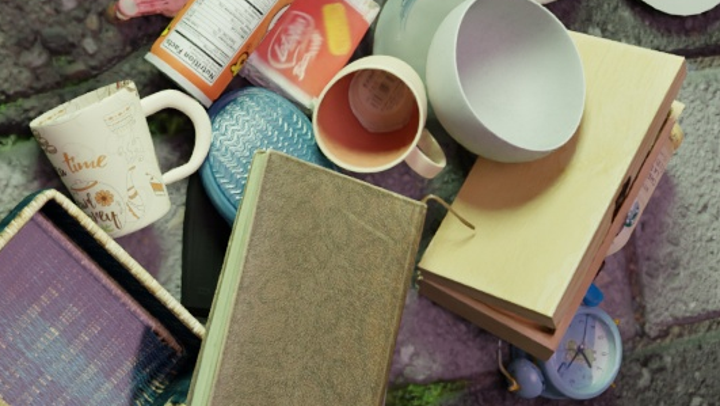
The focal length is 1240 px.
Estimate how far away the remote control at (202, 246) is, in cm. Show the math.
Edges: (201, 173), (189, 310)
True size across the line of sight ~ 10.7 cm
Size in pixels = sqrt((201 - 189)**2 + (310 - 173)**2) = 138 px
Distance from the camera = focal length * true size / size in pixels = 1240 * 10.7 / 138 = 96.1 cm
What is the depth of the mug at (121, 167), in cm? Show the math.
Edges: (62, 183), (206, 112)
True size across the line of sight ~ 11.8 cm
Size in pixels = sqrt((206 - 62)**2 + (183 - 112)**2) = 161 px
Distance from the camera = focal length * true size / size in pixels = 1240 * 11.8 / 161 = 90.9 cm
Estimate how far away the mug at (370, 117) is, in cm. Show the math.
Edges: (312, 117), (427, 117)
True size across the line of sight ~ 9.0 cm
Size in pixels = 427 - 312 = 115 px
Distance from the camera = focal length * true size / size in pixels = 1240 * 9.0 / 115 = 97.0 cm
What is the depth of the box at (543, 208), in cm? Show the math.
Edges: (645, 48), (479, 327)
True size across the line of sight ~ 26.6 cm
Size in pixels = sqrt((645 - 479)**2 + (327 - 48)**2) = 325 px
Distance from the camera = focal length * true size / size in pixels = 1240 * 26.6 / 325 = 101.5 cm
